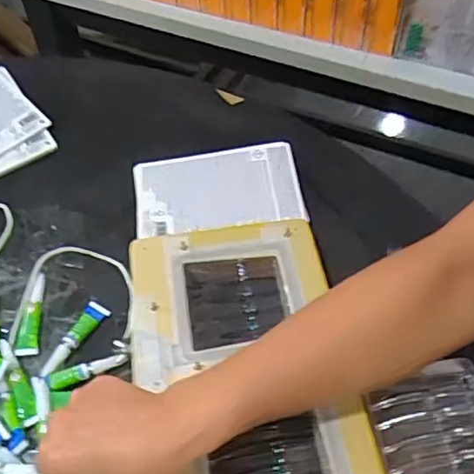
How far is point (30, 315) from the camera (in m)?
0.528
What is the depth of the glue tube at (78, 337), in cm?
51.0
